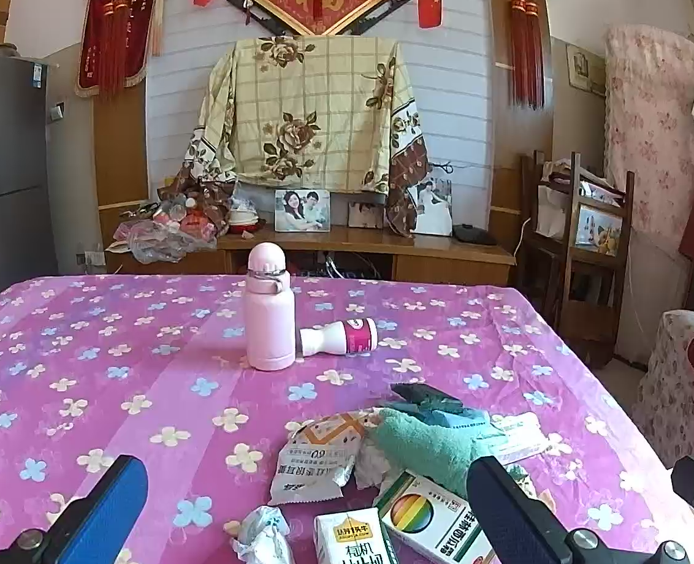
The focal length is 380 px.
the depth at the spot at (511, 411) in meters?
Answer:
0.43
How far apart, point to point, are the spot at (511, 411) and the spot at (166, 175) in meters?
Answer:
1.86
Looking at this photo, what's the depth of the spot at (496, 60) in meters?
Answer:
1.59
